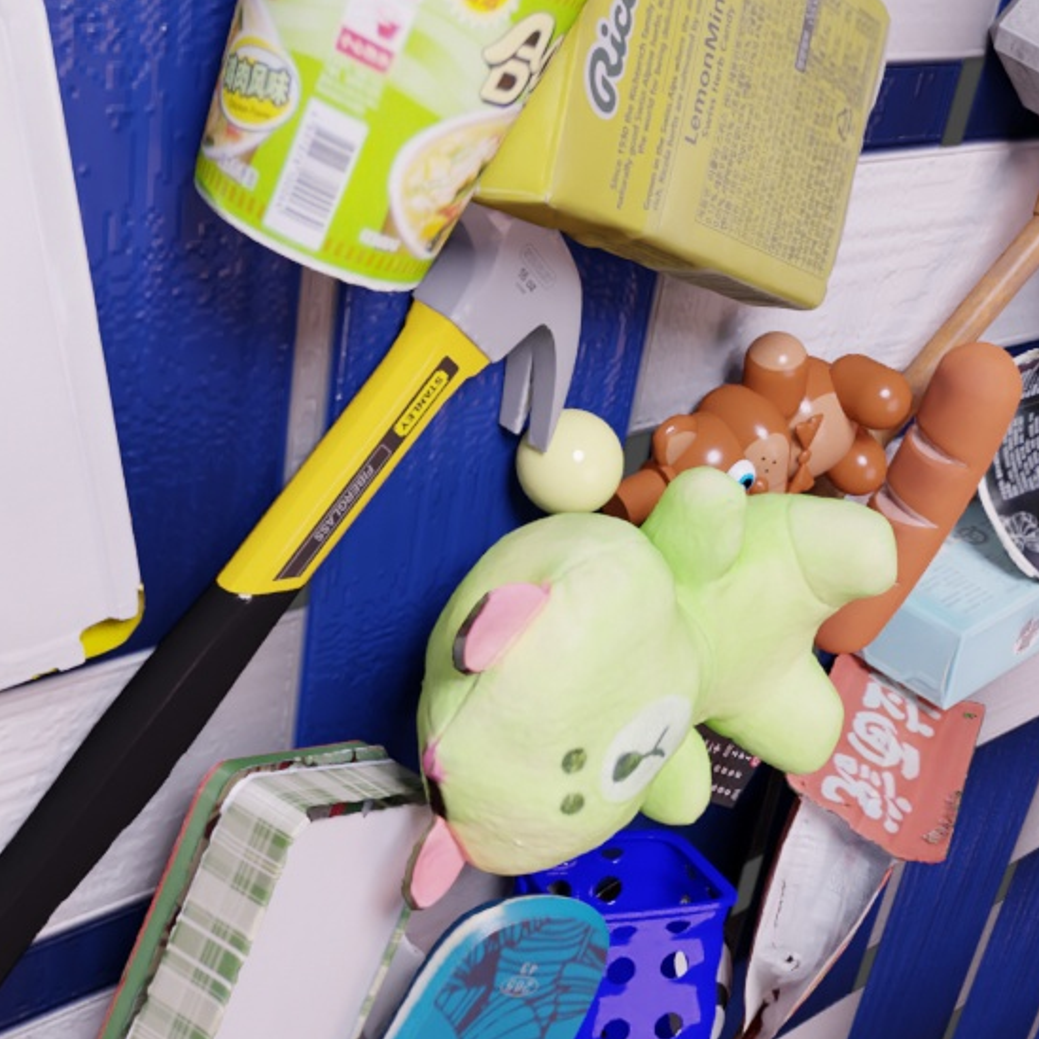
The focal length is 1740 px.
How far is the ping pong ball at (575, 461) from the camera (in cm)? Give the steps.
Endpoints: (514, 460), (624, 460)
True size: about 4.1 cm
Size in the image = 624 - 514 = 110 px
Depth = focal length * true size / size in the image = 1740 * 4.1 / 110 = 64.9 cm
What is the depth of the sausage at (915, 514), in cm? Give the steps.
Endpoints: (994, 346), (843, 656)
True size: about 15.2 cm
Size in the image = sqrt((994 - 843)^2 + (656 - 346)^2) = 345 px
Depth = focal length * true size / size in the image = 1740 * 15.2 / 345 = 76.7 cm
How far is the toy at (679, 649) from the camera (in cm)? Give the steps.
Endpoints: (417, 736), (897, 580)
True size: about 18.8 cm
Size in the image = sqrt((897 - 417)^2 + (736 - 580)^2) = 505 px
Depth = focal length * true size / size in the image = 1740 * 18.8 / 505 = 64.8 cm
